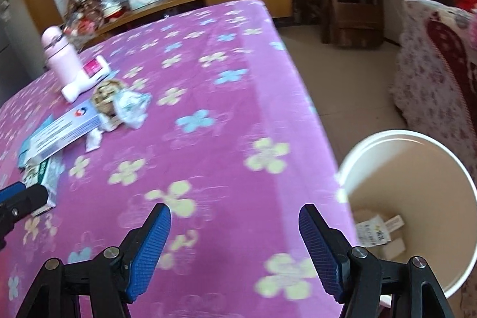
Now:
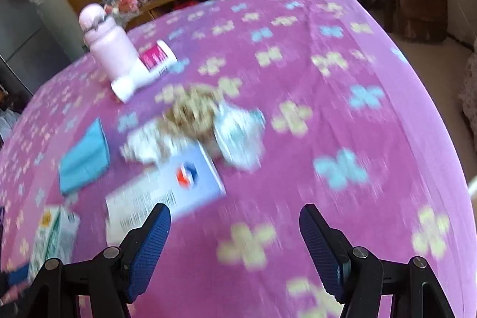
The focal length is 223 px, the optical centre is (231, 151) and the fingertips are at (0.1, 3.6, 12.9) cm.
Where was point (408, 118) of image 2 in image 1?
[263, 85]
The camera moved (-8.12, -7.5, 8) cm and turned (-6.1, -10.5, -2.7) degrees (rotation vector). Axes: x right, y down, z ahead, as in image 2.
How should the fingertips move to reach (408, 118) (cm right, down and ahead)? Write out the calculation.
In image 1: (263, 85)
Lens distortion: too large to triangulate
Depth ≈ 16.3 cm
Right of the camera ≈ 17.1 cm
Down from the camera ≈ -3.2 cm
From the fingertips = (right, down, depth) - fingertips = (17.1, -3.2, 16.3) - (0.1, 3.6, 12.9) = (17.0, -6.8, 3.4) cm
If I closed now, would that point be between the fingertips? no
